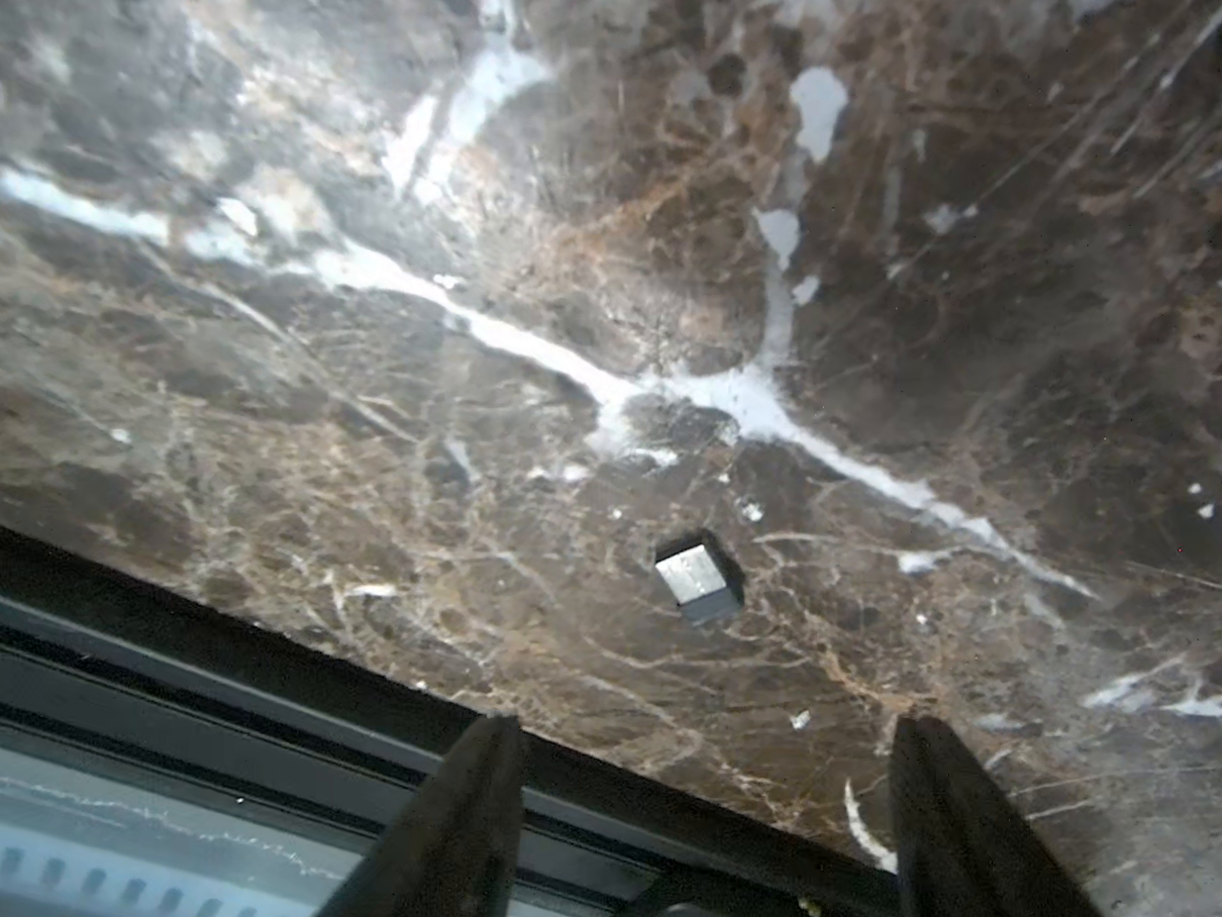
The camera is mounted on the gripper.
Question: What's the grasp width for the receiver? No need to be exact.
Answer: About 16 millimetres.

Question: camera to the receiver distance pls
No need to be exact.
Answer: Estimated at 145 millimetres.

